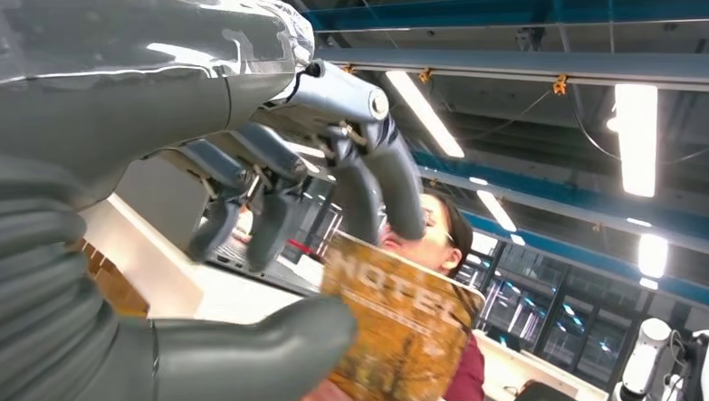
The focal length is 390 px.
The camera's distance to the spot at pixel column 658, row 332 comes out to 1.50 metres.
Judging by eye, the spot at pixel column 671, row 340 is 1.48 metres from the camera.
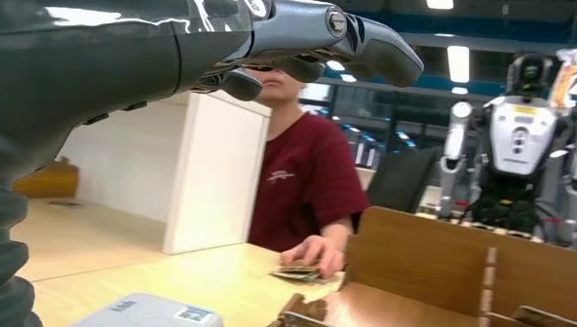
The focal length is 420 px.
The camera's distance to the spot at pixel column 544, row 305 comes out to 0.26 metres.
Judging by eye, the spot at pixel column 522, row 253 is 0.27 metres from the camera.
